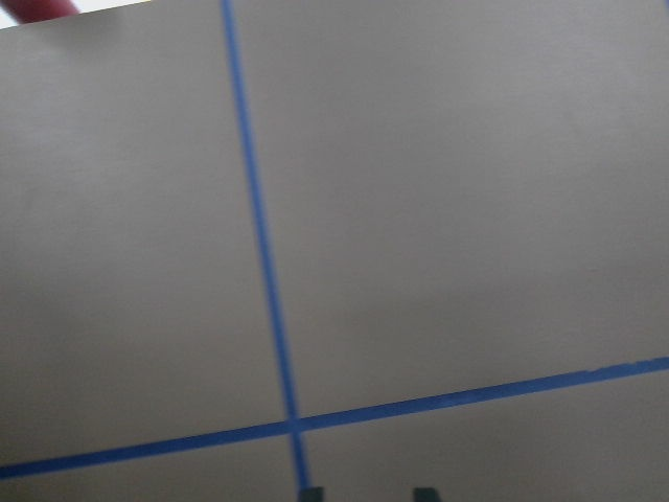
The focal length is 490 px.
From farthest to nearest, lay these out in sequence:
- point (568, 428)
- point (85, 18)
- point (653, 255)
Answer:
point (85, 18)
point (653, 255)
point (568, 428)

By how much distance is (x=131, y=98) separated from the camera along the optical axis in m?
0.436

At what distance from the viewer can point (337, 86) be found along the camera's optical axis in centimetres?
43.0

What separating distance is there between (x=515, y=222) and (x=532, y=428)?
6.33 inches

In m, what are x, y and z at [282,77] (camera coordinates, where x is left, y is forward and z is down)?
(0.047, 0.434, -0.157)

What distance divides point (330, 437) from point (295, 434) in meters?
0.027

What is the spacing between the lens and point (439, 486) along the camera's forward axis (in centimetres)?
36.1

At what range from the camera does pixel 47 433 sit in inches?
14.96

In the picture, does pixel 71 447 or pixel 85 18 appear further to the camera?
pixel 85 18

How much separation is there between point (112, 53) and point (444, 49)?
303mm

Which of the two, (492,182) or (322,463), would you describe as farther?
(492,182)

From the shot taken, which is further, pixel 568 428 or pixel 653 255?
pixel 653 255

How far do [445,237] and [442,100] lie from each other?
4.83 inches

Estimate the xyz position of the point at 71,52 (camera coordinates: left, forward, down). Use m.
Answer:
(0.244, 0.448, -0.186)

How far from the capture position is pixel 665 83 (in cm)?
41.9

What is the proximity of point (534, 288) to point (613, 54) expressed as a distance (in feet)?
0.734

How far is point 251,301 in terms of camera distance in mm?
394

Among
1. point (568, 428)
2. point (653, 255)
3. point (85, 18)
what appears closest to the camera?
point (568, 428)

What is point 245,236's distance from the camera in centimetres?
40.6

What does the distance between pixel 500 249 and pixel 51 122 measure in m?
0.406

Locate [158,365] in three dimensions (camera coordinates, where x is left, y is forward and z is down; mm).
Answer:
(141, 387, 89)

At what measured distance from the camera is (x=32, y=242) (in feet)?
1.353

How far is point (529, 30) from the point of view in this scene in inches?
17.11
